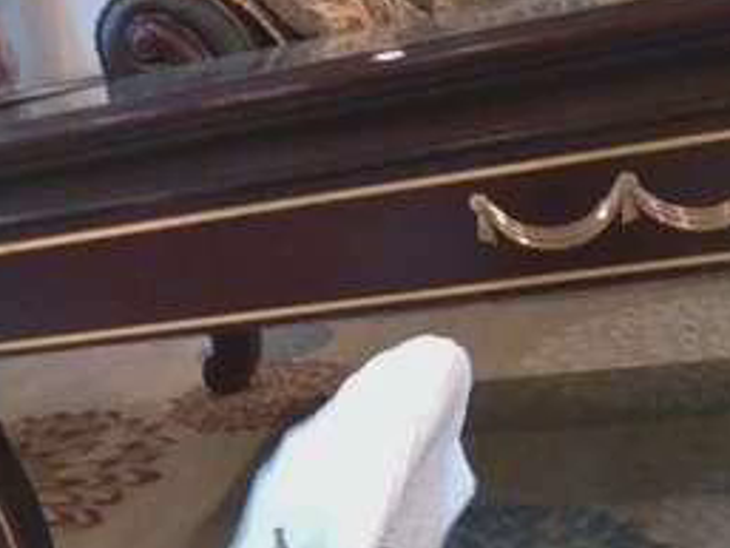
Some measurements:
Looking at the point at (373, 234) and the point at (242, 362), the one further back is the point at (242, 362).
When the point at (291, 248) and the point at (586, 506) are compared by distance to the camera, the closer is the point at (291, 248).
In this image, the depth of the point at (614, 350) is roughly 64.2 inches.
Comparing the point at (711, 157) and the point at (495, 319), the smaller distance from the camera belongs to the point at (711, 157).
Going straight from the point at (242, 362) to the point at (291, 248) covers 34.2 inches.
